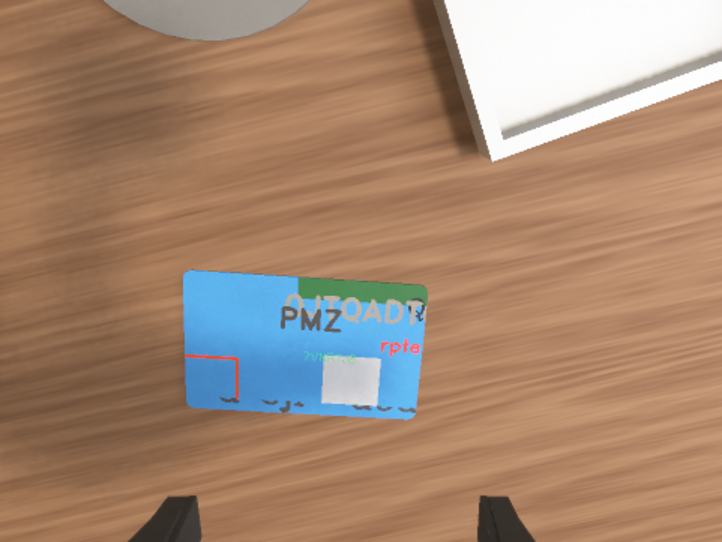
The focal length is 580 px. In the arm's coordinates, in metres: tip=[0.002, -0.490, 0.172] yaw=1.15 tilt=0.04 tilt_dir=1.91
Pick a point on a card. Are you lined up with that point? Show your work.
Card: at (302, 344)
Where the gripper would land: (350, 345)
Offset right in the picture ≈ -0.018 m
Offset up in the picture ≈ 0.001 m
Picture right, in the arm's axes = (cos(yaw), sin(yaw)) = (cos(1.15), sin(1.15)) = (0.408, 0.913)
Picture up, in the arm's axes = (-sin(yaw), cos(yaw)) = (-0.913, 0.408)
Move = offset right * picture right + offset up * picture up = -0.018 * (0.408, 0.913) + 0.001 * (-0.913, 0.408) = (-0.008, -0.016) m
New position = tip + move = (0.002, -0.490) + (-0.008, -0.016) = (-0.006, -0.506) m
Distance to move = sqrt((-0.008)^2 + (-0.016)^2) = 0.018 m
Lined up (within 0.02 m)? 0.018 < 0.02, so yes
